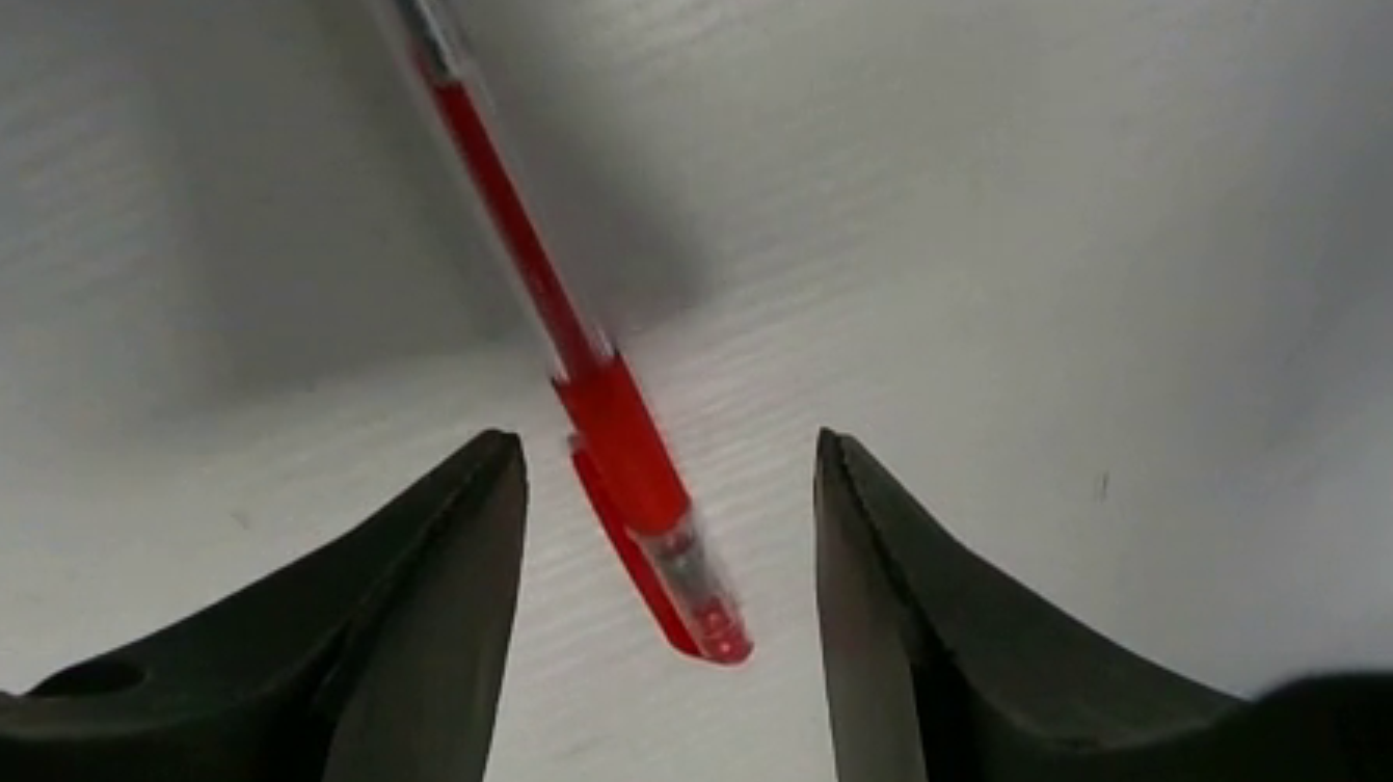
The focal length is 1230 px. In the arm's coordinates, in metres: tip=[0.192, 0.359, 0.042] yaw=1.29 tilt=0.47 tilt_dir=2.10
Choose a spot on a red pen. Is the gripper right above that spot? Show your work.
Red pen: pixel (631, 478)
Where the gripper would land: (613, 353)
Gap right in the image ≈ 0.001 m
Gap up in the image ≈ -0.021 m
Image right, in the arm's axes = (cos(yaw), sin(yaw)) = (cos(1.29), sin(1.29)) = (0.277, 0.961)
Image up, in the arm's axes = (-sin(yaw), cos(yaw)) = (-0.961, 0.277)
Move = gap right × image right + gap up × image up = 0.001 × (0.277, 0.961) + (-0.021) × (-0.961, 0.277) = (0.020, -0.005) m
Goal = tip + move = (0.192, 0.359) + (0.020, -0.005) = (0.212, 0.354) m
Distance to move = √(0.020² + (-0.005)²) = 0.021 m
Lined up (within 0.02 m)? 0.021 ≥ 0.02, so no
